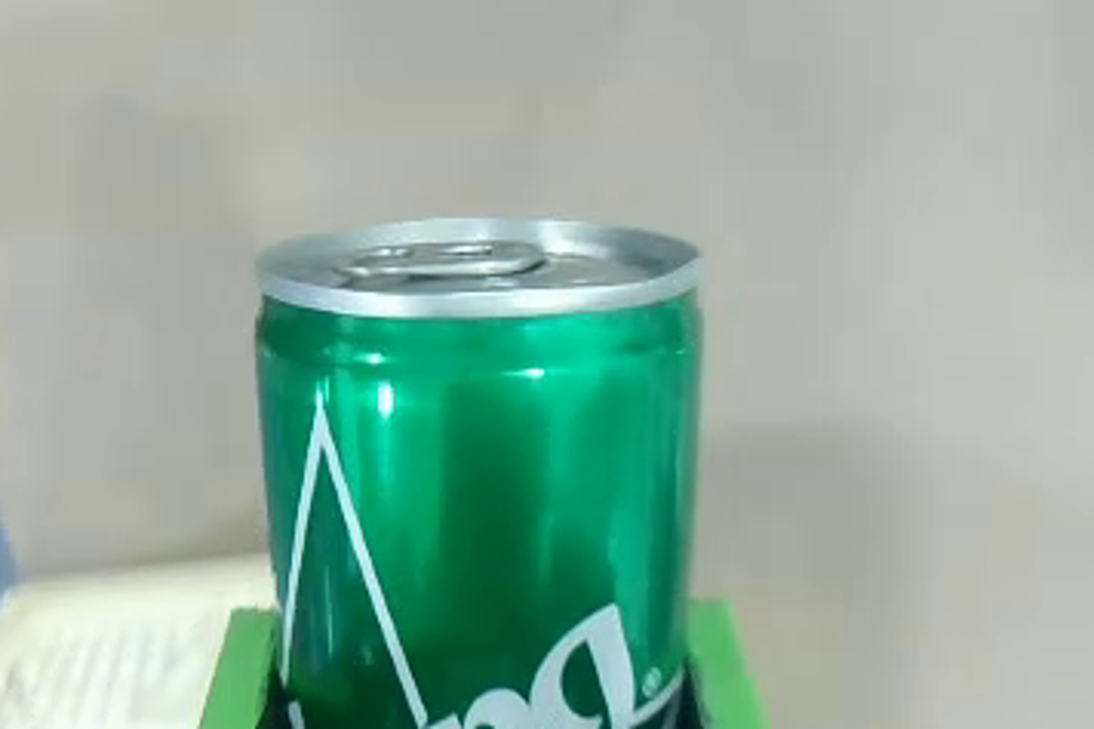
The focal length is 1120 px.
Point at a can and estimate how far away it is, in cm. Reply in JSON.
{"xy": [480, 386], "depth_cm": 10.6}
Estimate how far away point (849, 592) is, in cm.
43.5
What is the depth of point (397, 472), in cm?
10.9
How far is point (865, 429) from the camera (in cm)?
41.5
